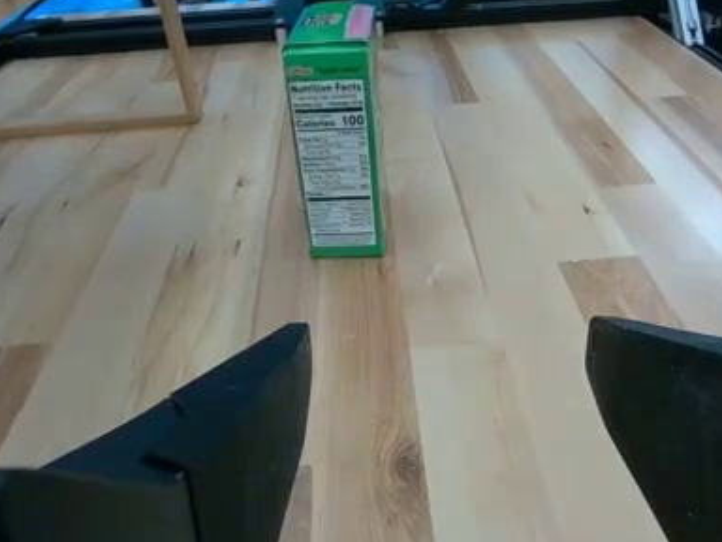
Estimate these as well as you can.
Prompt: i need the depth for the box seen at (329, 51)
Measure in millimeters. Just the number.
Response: 279

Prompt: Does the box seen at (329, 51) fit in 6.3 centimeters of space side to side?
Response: Yes

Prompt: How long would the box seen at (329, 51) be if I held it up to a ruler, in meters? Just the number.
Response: 0.136

